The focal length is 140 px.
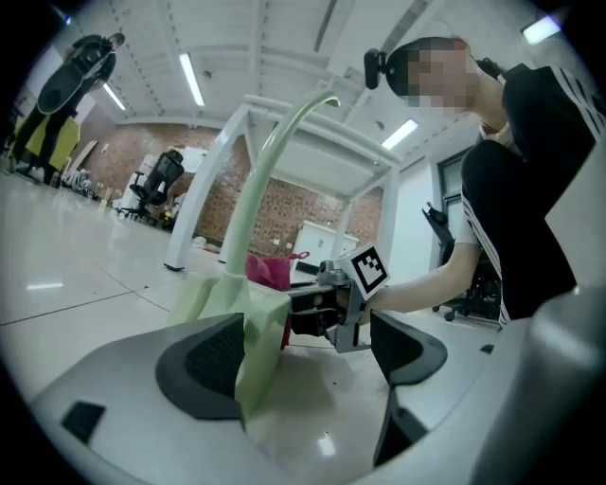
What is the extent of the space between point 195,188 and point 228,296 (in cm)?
47.2

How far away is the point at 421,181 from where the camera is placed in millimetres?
2238

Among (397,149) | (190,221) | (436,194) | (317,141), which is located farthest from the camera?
(397,149)

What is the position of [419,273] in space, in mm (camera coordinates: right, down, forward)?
(1772, 495, 1938)

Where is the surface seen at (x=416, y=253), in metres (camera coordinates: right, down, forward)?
(1.824, 0.188, 2.115)

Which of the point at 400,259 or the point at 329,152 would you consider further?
the point at 400,259

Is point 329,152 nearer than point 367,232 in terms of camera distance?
Yes

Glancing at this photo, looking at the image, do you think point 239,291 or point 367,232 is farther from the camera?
point 367,232

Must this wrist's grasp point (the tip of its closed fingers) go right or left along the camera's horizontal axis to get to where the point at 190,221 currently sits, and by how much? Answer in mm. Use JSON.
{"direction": "left", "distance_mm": 394}

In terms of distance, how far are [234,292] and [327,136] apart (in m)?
0.677

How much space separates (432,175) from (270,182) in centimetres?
310.9

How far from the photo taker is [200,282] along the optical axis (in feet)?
0.383

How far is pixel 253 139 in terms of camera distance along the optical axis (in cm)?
67.7

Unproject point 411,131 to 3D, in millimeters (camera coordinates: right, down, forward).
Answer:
(1604, -1749, 1621)

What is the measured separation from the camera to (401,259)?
7.818 feet

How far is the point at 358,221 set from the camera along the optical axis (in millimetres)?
3071

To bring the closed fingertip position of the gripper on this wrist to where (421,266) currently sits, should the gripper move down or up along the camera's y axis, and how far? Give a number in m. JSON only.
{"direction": "down", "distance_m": 0.336}

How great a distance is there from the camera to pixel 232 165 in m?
2.486

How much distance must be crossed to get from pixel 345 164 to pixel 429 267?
7.164 ft

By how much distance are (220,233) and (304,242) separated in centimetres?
153.8

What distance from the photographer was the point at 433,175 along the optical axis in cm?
204.2

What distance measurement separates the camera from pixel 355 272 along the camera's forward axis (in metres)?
0.183

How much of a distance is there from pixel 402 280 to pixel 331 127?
2.578 metres

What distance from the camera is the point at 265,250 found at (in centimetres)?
252.4

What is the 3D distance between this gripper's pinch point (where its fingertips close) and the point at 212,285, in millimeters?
105

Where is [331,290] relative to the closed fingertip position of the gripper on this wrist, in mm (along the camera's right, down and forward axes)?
(22, 11, 75)

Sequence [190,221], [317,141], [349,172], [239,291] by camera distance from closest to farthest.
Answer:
[239,291] < [190,221] < [317,141] < [349,172]
